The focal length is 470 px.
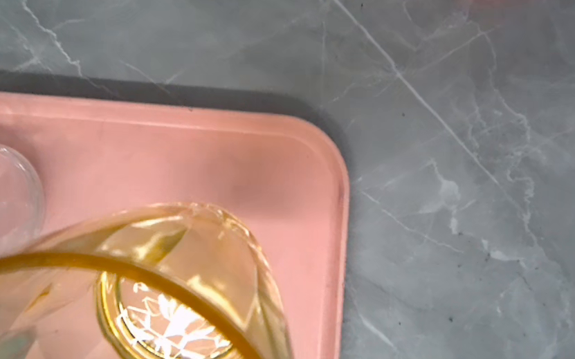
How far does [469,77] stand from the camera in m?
0.24

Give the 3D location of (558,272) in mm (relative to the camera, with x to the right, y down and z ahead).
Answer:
(142, 45, 247)

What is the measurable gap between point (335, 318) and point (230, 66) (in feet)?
0.43

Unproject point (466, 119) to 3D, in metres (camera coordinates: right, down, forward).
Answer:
(0.094, -0.030, 0.242)

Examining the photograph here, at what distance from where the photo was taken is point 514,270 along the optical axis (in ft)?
0.81

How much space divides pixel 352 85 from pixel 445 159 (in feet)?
0.20

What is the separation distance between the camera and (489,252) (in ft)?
0.81

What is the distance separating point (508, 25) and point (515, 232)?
10.2 centimetres

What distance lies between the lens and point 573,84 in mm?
241

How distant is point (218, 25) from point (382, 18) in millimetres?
86

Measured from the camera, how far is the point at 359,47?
23.9 centimetres

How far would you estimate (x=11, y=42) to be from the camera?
238mm

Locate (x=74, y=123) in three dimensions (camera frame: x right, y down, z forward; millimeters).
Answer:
(-109, -28, 237)

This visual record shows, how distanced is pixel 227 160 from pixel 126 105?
56 mm

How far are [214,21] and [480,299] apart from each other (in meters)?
0.19

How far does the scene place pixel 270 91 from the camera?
0.788 feet

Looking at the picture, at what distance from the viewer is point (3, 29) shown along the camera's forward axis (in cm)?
23.7

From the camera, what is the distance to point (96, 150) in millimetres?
238
